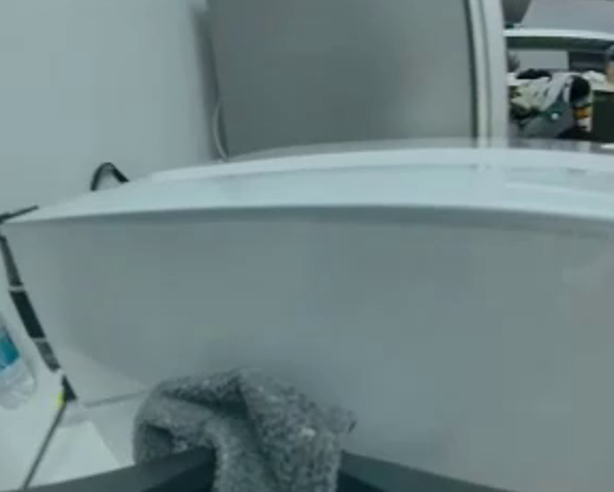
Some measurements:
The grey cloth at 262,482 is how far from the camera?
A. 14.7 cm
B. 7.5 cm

B

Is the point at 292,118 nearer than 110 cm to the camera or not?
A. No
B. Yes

B

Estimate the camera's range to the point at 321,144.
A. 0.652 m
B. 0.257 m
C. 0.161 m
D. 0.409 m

A

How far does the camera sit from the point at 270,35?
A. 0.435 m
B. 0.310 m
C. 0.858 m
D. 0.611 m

D

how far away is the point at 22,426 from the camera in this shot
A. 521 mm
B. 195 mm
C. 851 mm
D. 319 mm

D

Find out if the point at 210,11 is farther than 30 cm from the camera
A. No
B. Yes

B

